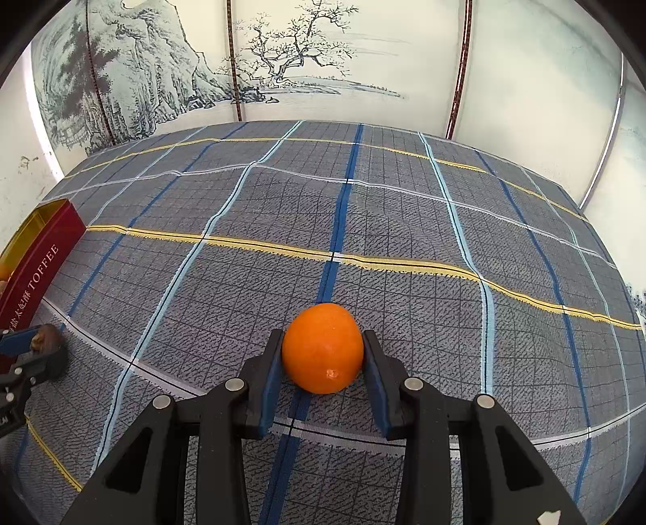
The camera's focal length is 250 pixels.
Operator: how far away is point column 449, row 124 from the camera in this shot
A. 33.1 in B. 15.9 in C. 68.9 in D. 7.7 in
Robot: B. 15.9 in
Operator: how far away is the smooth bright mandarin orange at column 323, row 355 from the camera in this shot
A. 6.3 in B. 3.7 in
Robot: B. 3.7 in
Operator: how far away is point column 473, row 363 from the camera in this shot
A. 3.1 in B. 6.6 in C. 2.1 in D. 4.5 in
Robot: D. 4.5 in
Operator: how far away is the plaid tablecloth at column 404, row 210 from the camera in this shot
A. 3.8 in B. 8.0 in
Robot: B. 8.0 in
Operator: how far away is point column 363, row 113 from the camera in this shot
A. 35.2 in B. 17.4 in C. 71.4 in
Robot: B. 17.4 in
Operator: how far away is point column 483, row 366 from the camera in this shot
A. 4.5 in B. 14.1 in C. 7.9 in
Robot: A. 4.5 in
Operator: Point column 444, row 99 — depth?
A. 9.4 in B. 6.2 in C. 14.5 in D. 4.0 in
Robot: C. 14.5 in
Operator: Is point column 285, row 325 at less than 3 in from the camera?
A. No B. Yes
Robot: A. No
